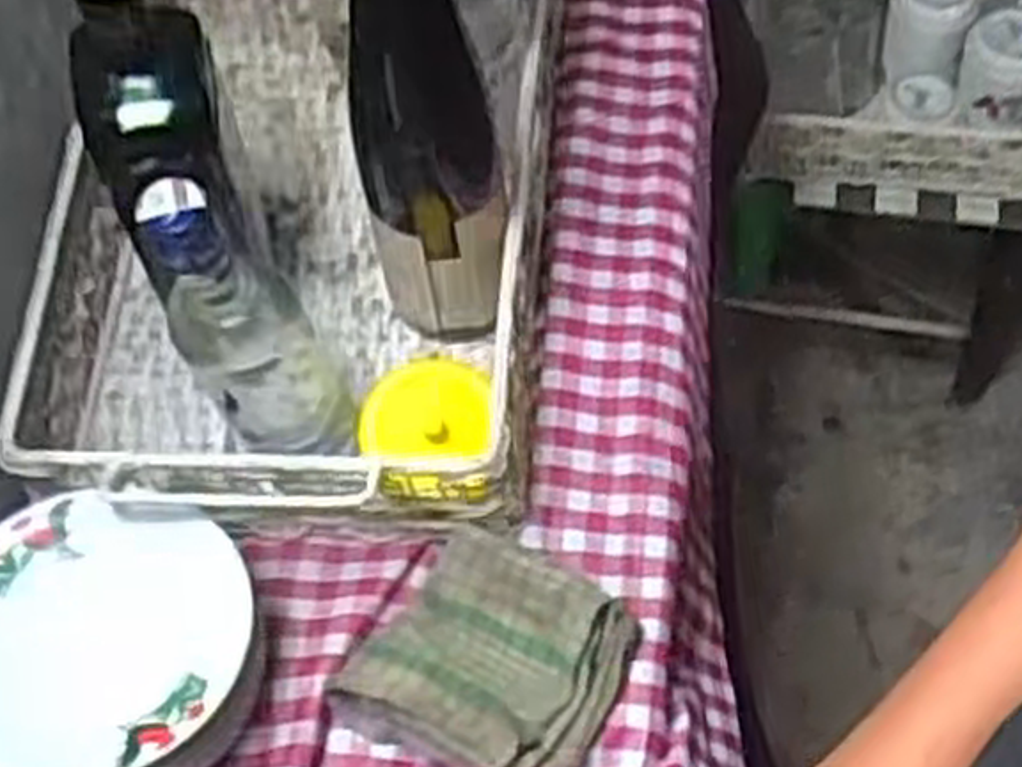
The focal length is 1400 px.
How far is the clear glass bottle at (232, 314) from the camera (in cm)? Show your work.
Opposite edges: (149, 181), (333, 454)
Actual size: about 16.2 cm
Size in the image = sqrt((333 - 149)^2 + (454 - 181)^2) = 329 px
Depth = focal length * actual size / size in the image = 1400 * 16.2 / 329 = 68.9 cm
